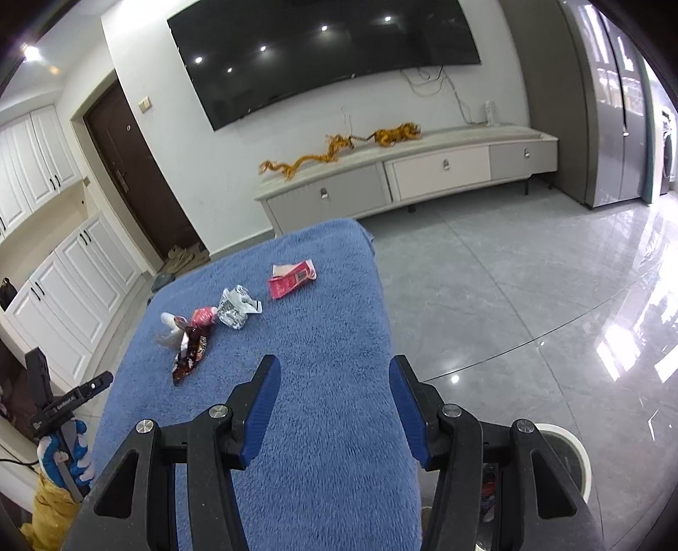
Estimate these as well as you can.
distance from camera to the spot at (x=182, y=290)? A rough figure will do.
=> 57 cm
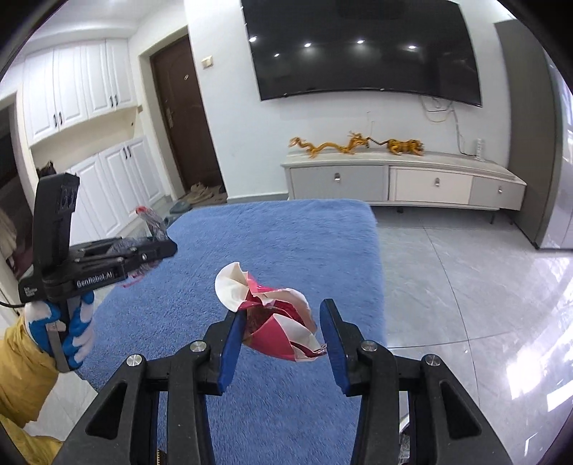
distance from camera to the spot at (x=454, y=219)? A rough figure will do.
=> 121 cm
